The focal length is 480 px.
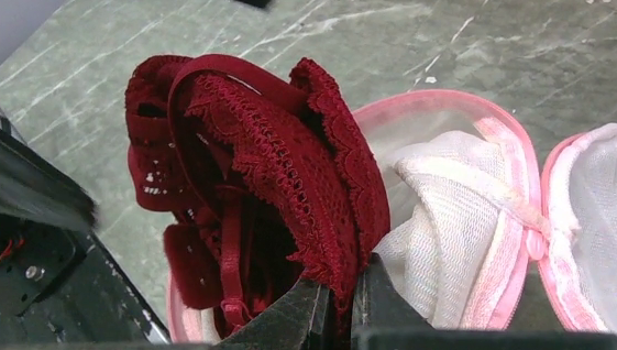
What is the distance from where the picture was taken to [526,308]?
0.775ft

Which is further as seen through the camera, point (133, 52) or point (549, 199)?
point (133, 52)

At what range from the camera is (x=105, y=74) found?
535 millimetres

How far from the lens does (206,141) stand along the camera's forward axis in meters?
0.155

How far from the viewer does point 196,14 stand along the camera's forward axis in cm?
51.5

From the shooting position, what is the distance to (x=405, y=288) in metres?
0.141

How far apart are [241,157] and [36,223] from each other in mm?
380

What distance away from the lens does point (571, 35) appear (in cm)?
30.8

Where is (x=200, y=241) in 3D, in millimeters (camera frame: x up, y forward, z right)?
(-23, 167, -36)

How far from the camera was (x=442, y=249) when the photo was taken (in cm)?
14.5

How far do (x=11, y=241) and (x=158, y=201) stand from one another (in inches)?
13.52

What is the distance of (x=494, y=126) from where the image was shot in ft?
0.604

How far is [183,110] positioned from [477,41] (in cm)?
26.1

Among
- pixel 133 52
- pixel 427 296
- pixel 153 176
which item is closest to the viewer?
pixel 427 296

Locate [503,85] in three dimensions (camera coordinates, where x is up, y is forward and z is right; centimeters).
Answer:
(6.1, 31.3, 13.2)

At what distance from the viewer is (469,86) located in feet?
1.066

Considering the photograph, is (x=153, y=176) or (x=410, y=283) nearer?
(x=410, y=283)

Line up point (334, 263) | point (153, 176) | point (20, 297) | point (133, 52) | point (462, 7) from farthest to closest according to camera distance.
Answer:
point (133, 52), point (20, 297), point (462, 7), point (153, 176), point (334, 263)

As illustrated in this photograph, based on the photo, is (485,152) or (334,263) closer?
(334,263)

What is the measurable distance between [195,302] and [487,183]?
0.106 m

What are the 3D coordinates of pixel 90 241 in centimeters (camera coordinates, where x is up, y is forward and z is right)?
(-5.6, 41.6, -17.8)

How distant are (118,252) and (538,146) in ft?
1.063

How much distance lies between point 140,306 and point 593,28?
0.373 metres
